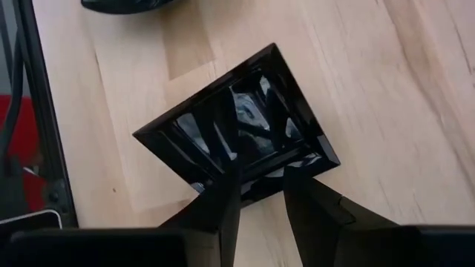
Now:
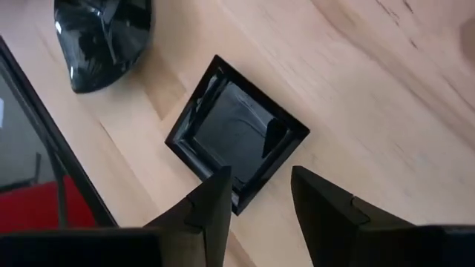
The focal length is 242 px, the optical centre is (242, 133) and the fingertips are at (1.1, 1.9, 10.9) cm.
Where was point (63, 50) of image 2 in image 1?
out of view
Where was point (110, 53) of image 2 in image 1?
out of view
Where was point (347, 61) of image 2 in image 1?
[405, 102]
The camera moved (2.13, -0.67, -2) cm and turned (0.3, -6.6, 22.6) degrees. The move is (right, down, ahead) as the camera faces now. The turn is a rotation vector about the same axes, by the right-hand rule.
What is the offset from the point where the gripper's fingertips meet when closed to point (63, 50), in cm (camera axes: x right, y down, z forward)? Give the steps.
Same point in image 1: out of view, so can't triangulate
Estimated depth ~ 15.9 cm
Right of the camera ~ -12.0 cm
Down from the camera ~ -5.5 cm
Offset = (right, down, depth) - fingertips = (-12.0, -5.5, 15.9) - (1.1, 1.9, 10.9) = (-13.1, -7.4, 5.0) cm
Would the fingertips close on that exact spot? no
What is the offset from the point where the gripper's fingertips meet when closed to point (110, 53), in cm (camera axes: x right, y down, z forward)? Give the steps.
Same point in image 1: out of view, so can't triangulate
Estimated depth ~ 15.7 cm
Right of the camera ~ -8.7 cm
Down from the camera ~ -5.3 cm
Offset = (right, down, depth) - fingertips = (-8.7, -5.3, 15.7) - (1.1, 1.9, 10.9) = (-9.8, -7.2, 4.8) cm
Would the fingertips close on that exact spot? no
